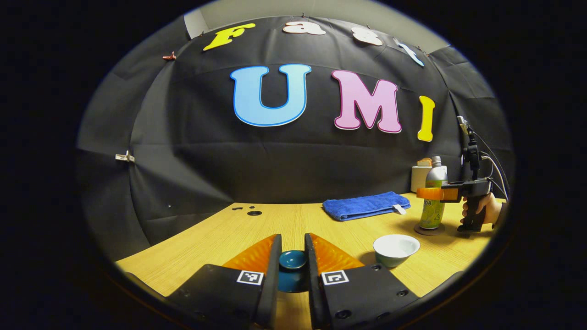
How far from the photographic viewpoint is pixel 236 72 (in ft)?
1.515

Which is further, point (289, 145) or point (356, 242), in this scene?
point (289, 145)

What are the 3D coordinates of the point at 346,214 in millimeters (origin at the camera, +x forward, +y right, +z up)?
(419, 171, -165)

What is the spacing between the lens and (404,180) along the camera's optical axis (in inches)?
24.98

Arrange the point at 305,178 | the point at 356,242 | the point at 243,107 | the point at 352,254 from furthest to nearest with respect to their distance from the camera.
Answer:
the point at 305,178 > the point at 243,107 > the point at 356,242 > the point at 352,254

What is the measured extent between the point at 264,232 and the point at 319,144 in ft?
1.346

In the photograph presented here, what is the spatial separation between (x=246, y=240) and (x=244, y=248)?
3.9 centimetres

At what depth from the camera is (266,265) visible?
0.078m

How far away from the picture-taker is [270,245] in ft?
0.375

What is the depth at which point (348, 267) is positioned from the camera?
68mm

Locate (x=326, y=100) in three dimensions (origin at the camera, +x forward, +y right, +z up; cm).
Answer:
(51.5, 13.8, 30.7)

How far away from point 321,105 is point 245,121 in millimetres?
306

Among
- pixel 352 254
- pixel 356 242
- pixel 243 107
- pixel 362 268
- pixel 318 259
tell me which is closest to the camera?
pixel 362 268

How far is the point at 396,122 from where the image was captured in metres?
0.541

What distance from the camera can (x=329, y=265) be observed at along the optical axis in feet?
0.245

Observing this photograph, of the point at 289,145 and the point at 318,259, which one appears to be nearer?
the point at 318,259

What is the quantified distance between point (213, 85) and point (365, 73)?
0.681 m

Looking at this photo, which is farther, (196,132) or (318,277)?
(196,132)

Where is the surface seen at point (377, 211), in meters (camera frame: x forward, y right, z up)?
(0.428, 0.295, -0.171)

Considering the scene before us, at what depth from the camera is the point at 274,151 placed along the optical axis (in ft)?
1.852

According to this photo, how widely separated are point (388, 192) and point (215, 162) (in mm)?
816

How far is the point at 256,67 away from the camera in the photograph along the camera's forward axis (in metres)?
0.464

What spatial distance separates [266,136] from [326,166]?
0.277 m
